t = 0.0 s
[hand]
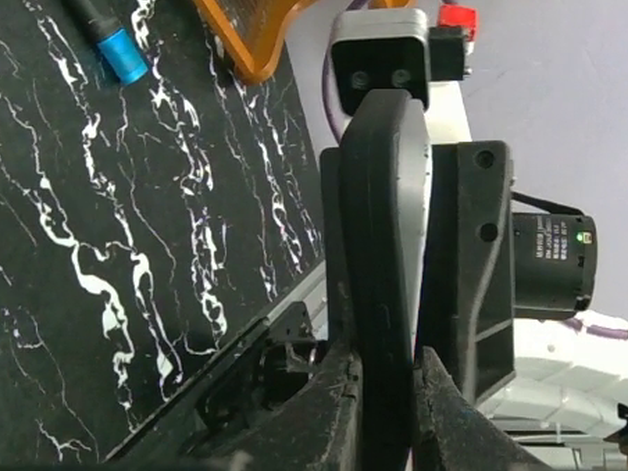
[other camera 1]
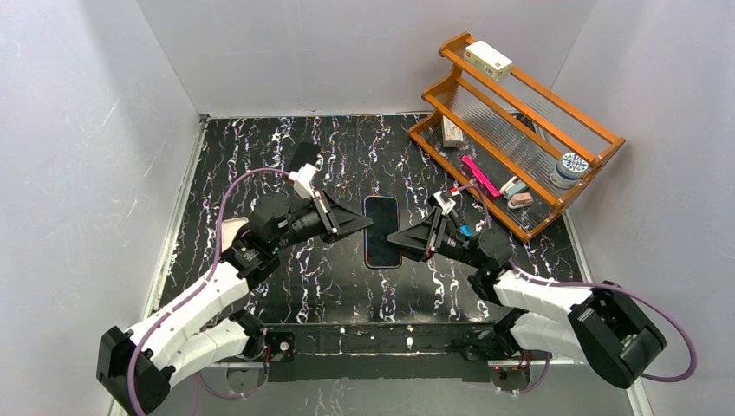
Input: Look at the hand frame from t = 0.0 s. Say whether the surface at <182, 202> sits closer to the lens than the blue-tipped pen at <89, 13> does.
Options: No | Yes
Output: No
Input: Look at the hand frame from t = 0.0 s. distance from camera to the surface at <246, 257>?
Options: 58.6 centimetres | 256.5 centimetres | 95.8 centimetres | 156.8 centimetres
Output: 58.6 centimetres
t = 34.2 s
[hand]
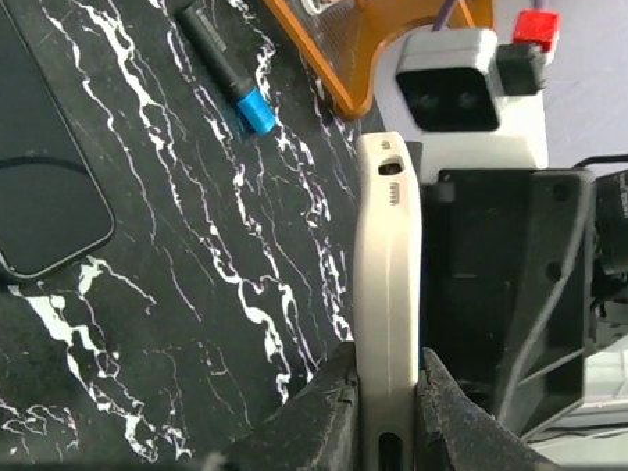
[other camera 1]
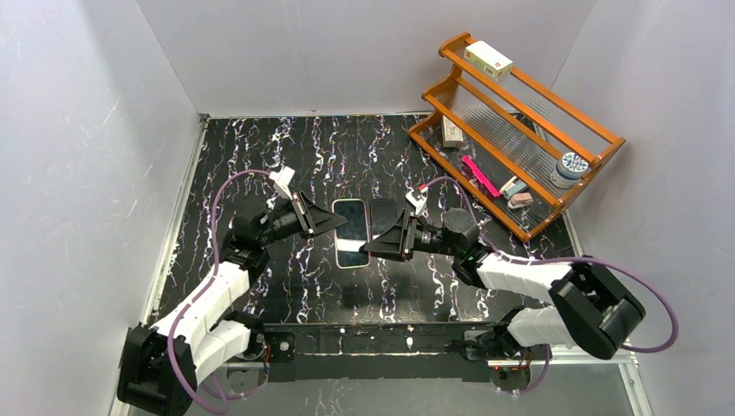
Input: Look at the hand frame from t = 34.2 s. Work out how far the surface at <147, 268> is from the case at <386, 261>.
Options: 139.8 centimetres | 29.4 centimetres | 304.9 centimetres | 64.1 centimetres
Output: 29.4 centimetres
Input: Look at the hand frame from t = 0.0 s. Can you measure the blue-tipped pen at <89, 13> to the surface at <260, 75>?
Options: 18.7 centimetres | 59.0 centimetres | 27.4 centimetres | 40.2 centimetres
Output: 18.7 centimetres
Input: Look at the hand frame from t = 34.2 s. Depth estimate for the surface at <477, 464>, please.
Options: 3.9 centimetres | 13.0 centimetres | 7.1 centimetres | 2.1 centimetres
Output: 7.1 centimetres
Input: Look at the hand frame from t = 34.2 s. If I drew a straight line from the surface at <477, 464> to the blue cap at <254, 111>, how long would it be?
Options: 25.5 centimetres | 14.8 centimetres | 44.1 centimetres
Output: 44.1 centimetres
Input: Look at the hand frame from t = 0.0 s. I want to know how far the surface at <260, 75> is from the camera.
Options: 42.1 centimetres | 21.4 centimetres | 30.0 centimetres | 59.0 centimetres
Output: 59.0 centimetres
